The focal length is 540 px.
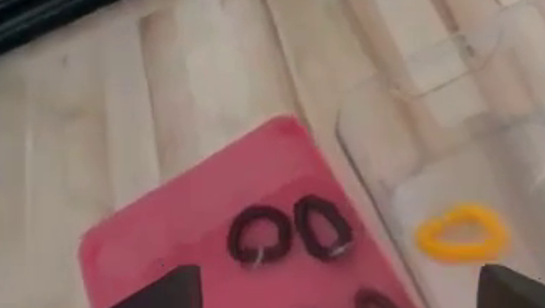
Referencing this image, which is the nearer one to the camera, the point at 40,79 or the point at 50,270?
the point at 50,270

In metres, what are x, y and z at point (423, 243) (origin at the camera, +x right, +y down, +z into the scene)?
(0.107, 0.064, 0.377)

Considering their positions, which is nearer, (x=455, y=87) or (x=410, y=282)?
(x=410, y=282)

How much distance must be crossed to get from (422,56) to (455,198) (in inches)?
5.30

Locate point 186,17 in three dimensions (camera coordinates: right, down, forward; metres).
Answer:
(-0.088, -0.140, 0.577)

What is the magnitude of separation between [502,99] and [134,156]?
32.0cm

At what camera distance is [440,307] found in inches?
13.84

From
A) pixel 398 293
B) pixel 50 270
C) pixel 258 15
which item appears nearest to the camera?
pixel 398 293

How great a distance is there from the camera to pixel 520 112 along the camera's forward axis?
40.2cm

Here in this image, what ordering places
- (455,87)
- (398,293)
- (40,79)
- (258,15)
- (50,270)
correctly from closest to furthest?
(398,293) → (455,87) → (50,270) → (258,15) → (40,79)

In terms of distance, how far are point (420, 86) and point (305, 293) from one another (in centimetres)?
19.3

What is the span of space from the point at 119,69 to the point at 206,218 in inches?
8.85

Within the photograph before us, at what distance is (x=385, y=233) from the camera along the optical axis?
39.2cm

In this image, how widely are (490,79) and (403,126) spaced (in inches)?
3.04

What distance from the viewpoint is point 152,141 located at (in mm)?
506

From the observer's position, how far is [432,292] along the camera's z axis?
35.8 cm

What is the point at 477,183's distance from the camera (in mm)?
386

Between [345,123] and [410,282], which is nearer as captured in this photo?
[410,282]

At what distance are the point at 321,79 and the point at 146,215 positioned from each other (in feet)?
0.635

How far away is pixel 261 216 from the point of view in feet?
1.382

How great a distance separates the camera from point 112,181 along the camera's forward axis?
1.637 ft

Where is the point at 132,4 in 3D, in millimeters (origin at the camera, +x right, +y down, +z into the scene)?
(-153, -163, 616)

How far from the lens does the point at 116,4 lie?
0.626 m
